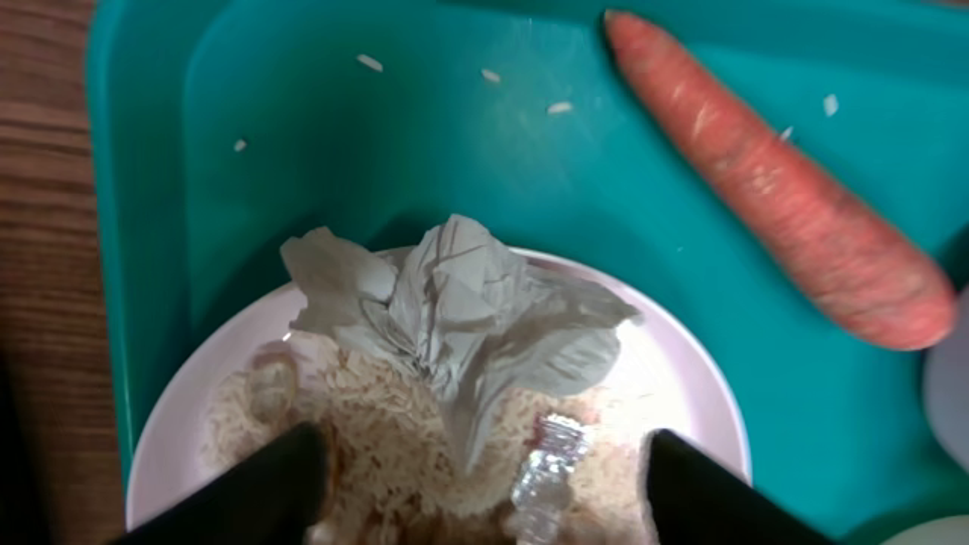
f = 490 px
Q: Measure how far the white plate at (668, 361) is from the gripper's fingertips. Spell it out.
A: Three inches.
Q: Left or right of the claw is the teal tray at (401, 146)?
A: Left.
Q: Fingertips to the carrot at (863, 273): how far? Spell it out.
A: Five inches.
